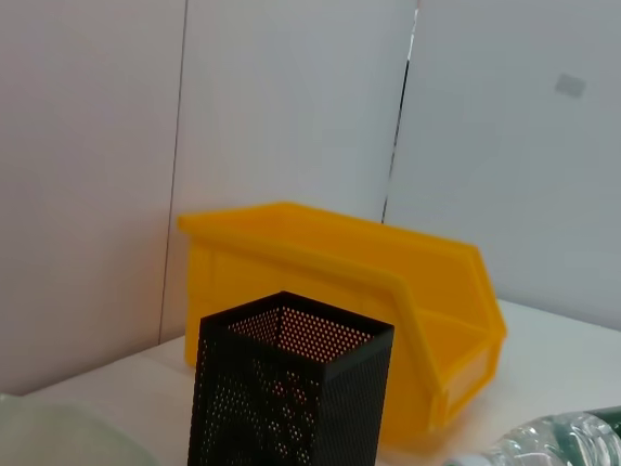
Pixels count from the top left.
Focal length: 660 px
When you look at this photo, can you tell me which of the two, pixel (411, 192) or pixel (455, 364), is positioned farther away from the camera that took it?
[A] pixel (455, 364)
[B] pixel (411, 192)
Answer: [B]
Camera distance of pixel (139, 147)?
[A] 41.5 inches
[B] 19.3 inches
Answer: [B]
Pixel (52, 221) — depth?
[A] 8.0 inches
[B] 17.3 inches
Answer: [B]
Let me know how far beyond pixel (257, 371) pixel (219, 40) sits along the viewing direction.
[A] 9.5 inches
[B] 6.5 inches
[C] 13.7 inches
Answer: [A]
